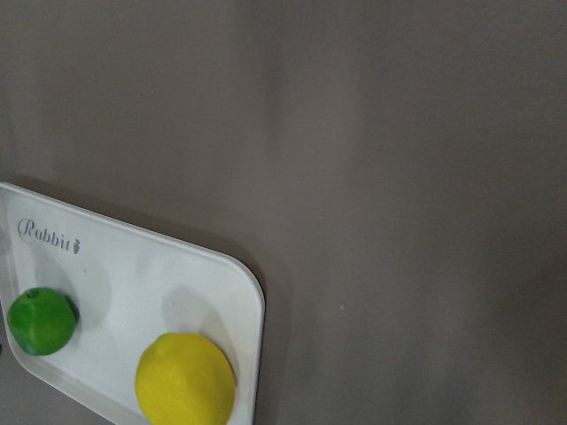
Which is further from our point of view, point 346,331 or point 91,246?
point 91,246

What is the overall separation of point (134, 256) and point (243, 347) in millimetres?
117

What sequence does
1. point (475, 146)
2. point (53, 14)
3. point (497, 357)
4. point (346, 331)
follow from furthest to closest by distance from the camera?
point (53, 14) > point (346, 331) > point (497, 357) > point (475, 146)

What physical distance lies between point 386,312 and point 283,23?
0.182 m

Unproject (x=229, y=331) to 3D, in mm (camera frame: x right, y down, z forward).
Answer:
(-42, 93, 316)

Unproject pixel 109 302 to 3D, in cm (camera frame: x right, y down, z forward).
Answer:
(-15.9, 8.3, 37.2)

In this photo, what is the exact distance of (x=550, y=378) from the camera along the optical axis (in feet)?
0.734

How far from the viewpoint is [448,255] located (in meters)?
0.228

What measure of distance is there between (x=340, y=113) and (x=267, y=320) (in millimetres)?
157

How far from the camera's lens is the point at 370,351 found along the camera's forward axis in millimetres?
269

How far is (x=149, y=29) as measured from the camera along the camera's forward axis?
270 mm

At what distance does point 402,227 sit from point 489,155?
5.9 centimetres

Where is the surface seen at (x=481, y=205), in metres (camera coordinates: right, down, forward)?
(0.102, -0.003, 0.213)

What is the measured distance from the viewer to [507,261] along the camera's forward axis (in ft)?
0.707

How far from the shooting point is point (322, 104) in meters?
0.233

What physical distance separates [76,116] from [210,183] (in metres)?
0.131

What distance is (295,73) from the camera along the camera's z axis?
235mm

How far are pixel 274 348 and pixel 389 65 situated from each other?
0.685 feet

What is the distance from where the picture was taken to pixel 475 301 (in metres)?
0.229

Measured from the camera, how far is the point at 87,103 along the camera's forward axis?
31.3 centimetres

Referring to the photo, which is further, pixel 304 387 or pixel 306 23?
pixel 304 387

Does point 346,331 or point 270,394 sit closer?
point 346,331

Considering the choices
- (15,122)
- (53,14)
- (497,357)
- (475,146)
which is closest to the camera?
(475,146)
